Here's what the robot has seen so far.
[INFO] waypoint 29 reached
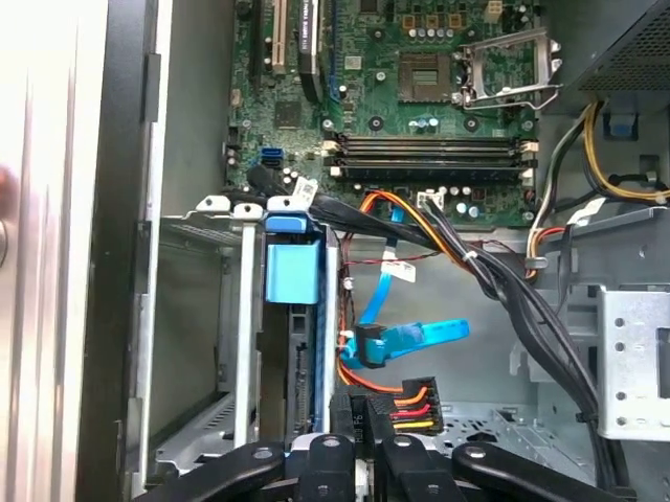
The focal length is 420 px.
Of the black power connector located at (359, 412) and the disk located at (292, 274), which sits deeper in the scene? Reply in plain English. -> The disk is more distant.
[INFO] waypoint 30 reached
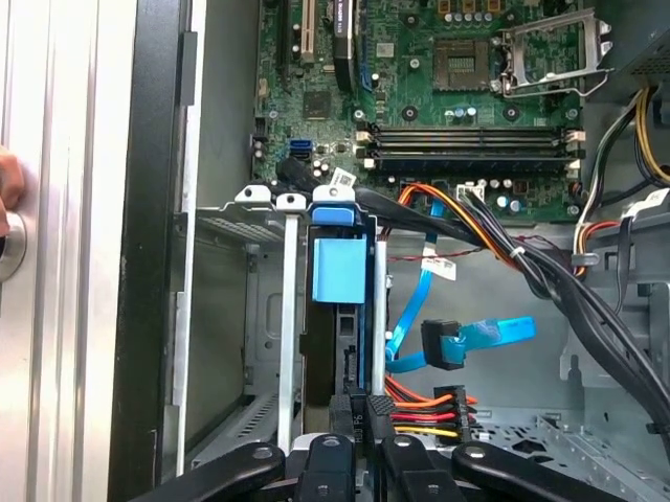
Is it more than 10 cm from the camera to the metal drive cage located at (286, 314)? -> yes
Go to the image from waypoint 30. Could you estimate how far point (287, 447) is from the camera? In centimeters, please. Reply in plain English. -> Point (287, 447) sits about 16.8 cm away.
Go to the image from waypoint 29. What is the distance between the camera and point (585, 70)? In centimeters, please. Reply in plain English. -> 27.0 cm from the camera.
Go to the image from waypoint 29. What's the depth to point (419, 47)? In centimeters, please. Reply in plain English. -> 33.3 cm, roughly.
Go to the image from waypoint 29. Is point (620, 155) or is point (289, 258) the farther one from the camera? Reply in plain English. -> The more distant is point (620, 155).
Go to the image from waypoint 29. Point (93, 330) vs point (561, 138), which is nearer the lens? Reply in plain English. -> Point (93, 330) is nearer the lens.
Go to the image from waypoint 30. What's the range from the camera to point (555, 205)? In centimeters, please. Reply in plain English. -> Point (555, 205) sits about 30.3 cm away.
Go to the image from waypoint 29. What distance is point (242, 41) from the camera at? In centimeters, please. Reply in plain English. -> That's 34.1 cm.
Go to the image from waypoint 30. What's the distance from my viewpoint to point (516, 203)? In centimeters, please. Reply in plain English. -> About 29.7 cm from the camera.
